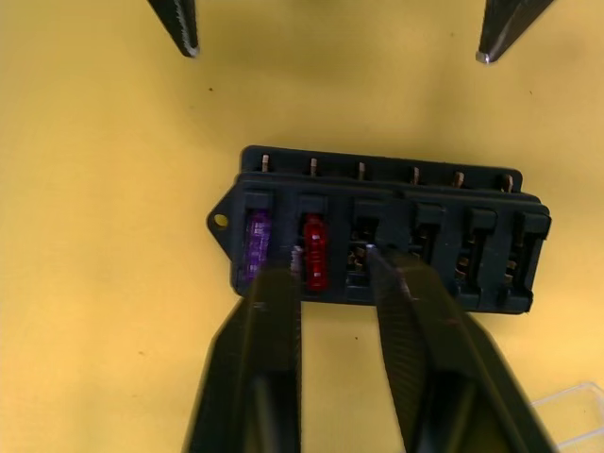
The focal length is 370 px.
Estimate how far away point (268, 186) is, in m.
0.10
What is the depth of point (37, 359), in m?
0.12
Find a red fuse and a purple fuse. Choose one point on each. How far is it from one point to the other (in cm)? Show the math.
Red fuse: pixel (315, 249), depth ≈ 10.0 cm
Purple fuse: pixel (255, 247), depth ≈ 10.0 cm
Gap in the image plane ≈ 1.7 cm
Depth gap = 10.0 - 10.0 = 0.0 cm
Distance = √(gap in the image plane² + depth gap²) = √(1.7² + 0.0²) = 1.7 cm
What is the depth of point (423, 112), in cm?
12.0
